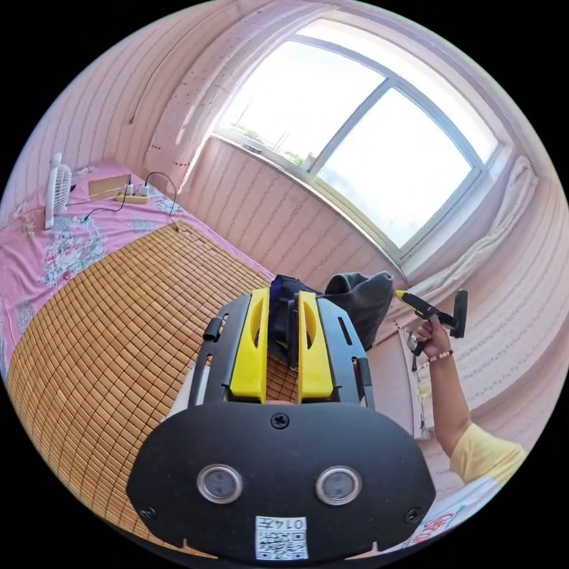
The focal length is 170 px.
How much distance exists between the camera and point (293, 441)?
0.130ft
